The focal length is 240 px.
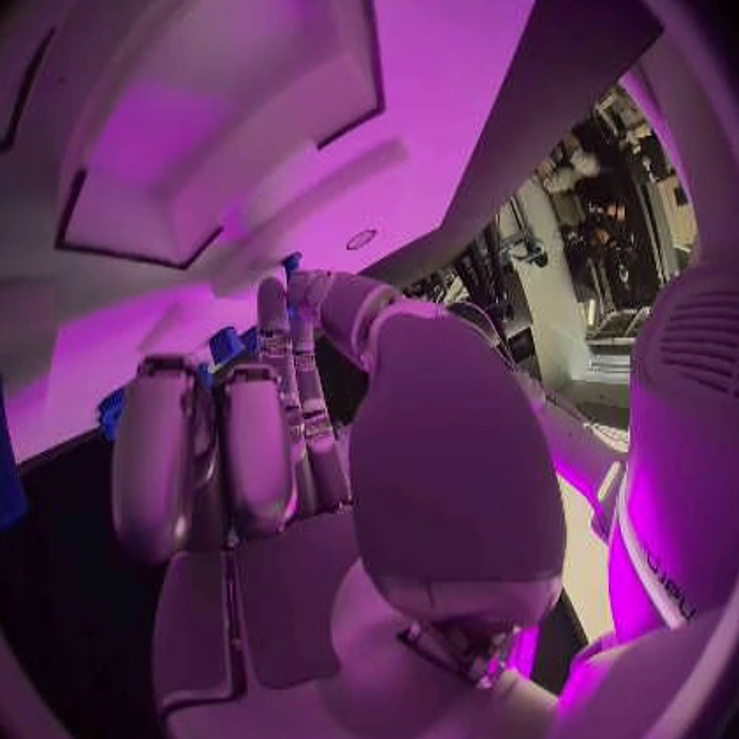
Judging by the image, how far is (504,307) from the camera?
0.570 m

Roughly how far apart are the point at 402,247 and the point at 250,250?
19.0 centimetres

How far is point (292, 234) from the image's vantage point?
103 millimetres

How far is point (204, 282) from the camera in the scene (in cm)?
9.6

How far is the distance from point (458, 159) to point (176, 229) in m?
0.150

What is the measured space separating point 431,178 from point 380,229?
0.050m

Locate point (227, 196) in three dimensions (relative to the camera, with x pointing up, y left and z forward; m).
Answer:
(0.036, 0.036, 0.047)

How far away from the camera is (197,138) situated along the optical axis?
2.9 centimetres

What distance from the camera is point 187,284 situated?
8.8 cm

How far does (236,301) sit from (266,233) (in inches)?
2.33

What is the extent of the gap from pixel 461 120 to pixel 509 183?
0.172m

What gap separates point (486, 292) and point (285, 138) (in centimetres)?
62.8

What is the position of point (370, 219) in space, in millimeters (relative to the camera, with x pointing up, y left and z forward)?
(76, -1, 137)

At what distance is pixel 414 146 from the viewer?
93 millimetres

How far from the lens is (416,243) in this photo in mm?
264

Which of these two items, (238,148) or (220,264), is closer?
(238,148)

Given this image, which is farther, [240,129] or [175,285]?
[175,285]

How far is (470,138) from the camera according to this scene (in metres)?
0.101

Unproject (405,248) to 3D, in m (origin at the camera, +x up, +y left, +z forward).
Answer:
(0.114, -0.043, 0.263)

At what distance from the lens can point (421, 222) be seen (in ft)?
0.663
